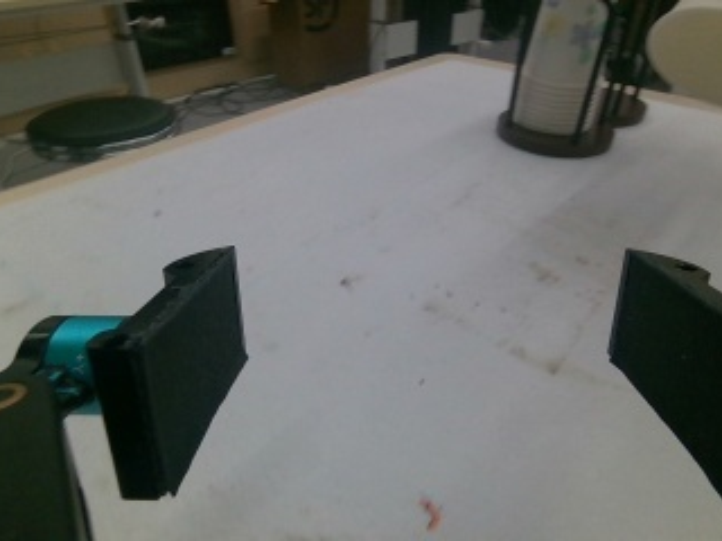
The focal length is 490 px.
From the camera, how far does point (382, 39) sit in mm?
2193

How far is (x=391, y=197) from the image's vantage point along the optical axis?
36.7 cm

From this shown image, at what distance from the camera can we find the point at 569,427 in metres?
0.20

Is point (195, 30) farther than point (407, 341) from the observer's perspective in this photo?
Yes

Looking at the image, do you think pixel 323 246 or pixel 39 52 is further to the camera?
pixel 39 52

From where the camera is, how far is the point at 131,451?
0.221 ft

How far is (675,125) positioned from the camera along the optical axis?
1.627ft

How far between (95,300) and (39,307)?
2.8 centimetres

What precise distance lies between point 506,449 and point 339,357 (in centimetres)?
8.5

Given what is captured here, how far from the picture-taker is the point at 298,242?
31.7 cm

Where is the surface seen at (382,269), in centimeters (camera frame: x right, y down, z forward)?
(1.3, -0.1, 29.1)

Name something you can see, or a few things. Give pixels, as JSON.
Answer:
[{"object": "black wire holder", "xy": [556, 134]}]

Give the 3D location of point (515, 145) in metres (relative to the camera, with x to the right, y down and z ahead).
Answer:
(0.142, -0.114, 0.440)

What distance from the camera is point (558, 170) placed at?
1.323 ft

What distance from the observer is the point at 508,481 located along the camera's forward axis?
179 millimetres

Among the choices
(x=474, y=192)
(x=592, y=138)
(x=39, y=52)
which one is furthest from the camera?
(x=39, y=52)

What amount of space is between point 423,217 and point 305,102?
0.28m

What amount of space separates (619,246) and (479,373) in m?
0.15
